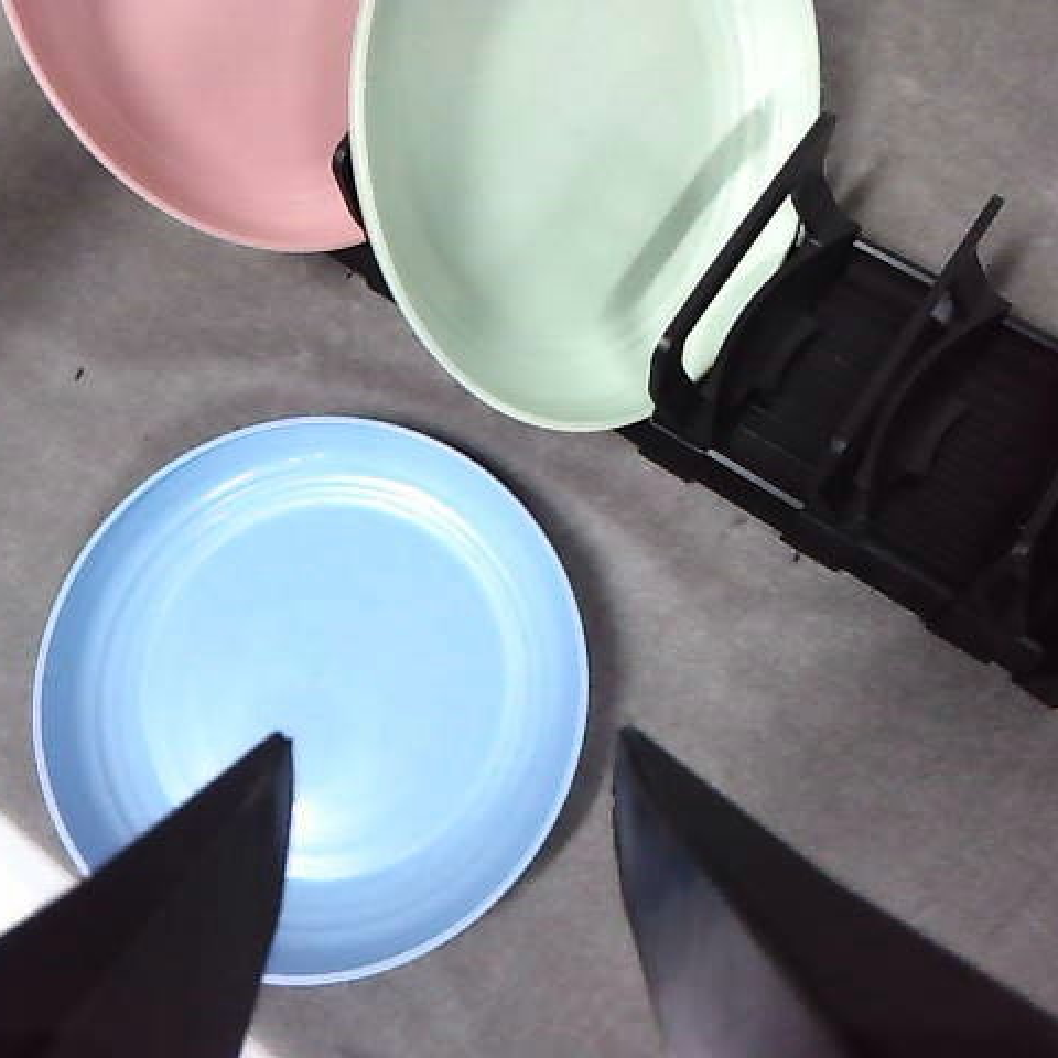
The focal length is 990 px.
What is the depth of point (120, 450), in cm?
41.4
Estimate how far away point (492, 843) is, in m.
0.341
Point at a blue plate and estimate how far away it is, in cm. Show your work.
Location: (309, 686)
Edges: (83, 547), (552, 832)
Size in pixels = sqrt((552 - 83)**2 + (832 - 547)**2) = 549 px
Physical size ~ 19.8 cm
Distance = focal length * physical size / size in pixels = 990 * 19.8 / 549 = 35.7 cm
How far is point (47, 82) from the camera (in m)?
0.340
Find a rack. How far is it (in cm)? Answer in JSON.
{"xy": [915, 441], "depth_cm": 36.2}
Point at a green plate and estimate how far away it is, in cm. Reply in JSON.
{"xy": [585, 179], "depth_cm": 35.6}
